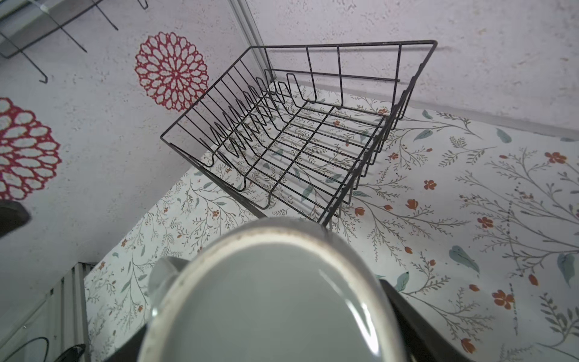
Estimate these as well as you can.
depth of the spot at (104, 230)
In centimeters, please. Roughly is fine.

54 cm.

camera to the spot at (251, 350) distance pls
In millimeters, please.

59 mm.

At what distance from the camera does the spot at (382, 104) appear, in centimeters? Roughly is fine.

42 cm.

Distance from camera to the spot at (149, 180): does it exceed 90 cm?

No.

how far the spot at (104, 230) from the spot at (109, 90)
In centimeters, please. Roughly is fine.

34 cm.

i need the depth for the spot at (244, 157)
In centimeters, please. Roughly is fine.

47 cm.

